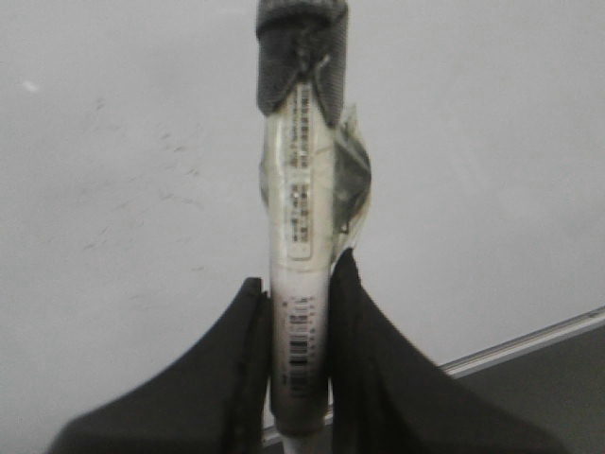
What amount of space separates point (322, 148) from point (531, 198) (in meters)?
0.276

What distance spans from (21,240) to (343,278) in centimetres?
26.3

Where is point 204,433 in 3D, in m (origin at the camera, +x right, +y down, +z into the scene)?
(-0.011, 0.026, 0.054)

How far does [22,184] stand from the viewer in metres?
0.282

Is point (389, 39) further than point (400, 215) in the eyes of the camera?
No

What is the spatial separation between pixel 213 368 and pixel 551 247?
12.95 inches

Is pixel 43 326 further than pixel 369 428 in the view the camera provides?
Yes

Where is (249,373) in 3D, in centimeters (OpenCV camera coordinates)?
(-0.9, 2.8, 7.9)

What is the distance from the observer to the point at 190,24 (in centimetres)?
26.2

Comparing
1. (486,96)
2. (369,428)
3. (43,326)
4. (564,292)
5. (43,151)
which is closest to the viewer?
(369,428)

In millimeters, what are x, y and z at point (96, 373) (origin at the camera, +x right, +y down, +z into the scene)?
(-150, 122, 341)

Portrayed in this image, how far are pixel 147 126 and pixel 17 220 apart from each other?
102mm

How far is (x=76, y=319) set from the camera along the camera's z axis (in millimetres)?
322

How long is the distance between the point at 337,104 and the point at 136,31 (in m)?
0.205

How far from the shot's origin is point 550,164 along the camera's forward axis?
1.037 ft

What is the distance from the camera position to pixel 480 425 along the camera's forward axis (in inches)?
2.47

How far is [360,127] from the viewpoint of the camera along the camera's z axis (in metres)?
0.297

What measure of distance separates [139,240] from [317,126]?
0.792 ft

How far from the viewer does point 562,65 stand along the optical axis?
29.3 cm

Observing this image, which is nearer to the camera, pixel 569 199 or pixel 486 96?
pixel 486 96

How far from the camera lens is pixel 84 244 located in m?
0.302

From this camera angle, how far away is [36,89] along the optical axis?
0.264 metres

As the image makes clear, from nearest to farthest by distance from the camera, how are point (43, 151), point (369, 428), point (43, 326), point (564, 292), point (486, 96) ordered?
point (369, 428)
point (43, 151)
point (486, 96)
point (43, 326)
point (564, 292)
